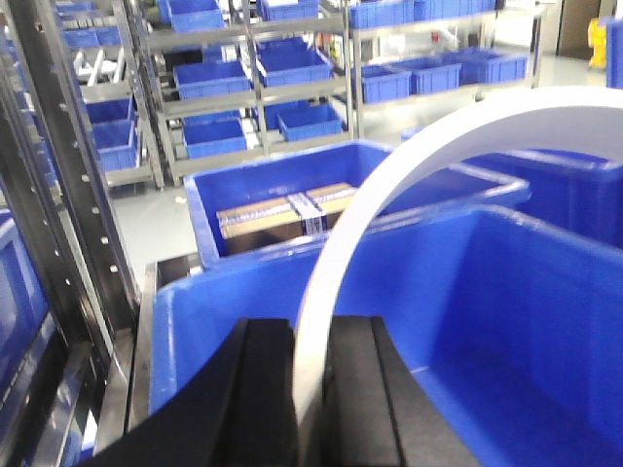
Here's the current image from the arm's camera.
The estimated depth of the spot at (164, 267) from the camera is 0.860 meters.
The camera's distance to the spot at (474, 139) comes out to 0.118 meters.
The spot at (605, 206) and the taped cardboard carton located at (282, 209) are 0.462 meters apart.
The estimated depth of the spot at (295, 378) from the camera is 0.095 meters.
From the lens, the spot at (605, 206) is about 0.546 meters away.
